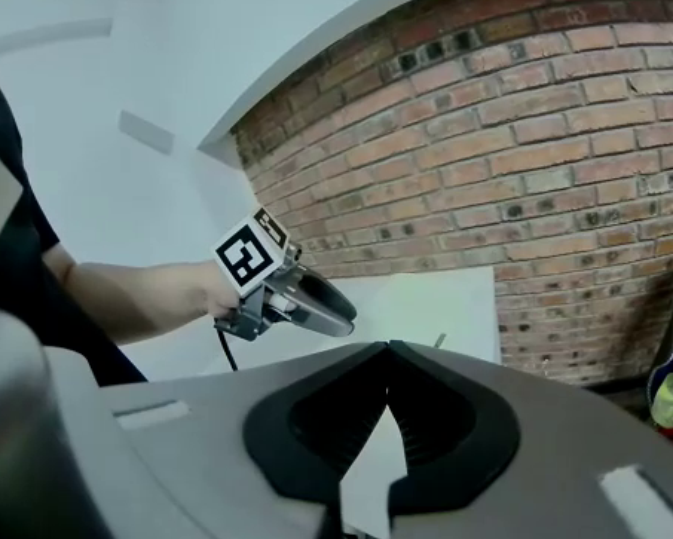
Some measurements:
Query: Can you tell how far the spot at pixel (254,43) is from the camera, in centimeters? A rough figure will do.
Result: I'd estimate 38 centimeters.
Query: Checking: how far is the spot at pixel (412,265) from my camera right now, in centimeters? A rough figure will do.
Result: Somewhere near 66 centimeters.
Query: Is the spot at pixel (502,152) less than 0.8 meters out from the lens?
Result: yes
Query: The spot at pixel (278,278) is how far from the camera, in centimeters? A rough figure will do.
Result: Maybe 28 centimeters.
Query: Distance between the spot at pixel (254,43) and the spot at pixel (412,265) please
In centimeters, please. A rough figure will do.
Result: Just about 74 centimeters.
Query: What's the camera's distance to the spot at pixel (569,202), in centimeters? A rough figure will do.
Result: 32 centimeters, roughly.
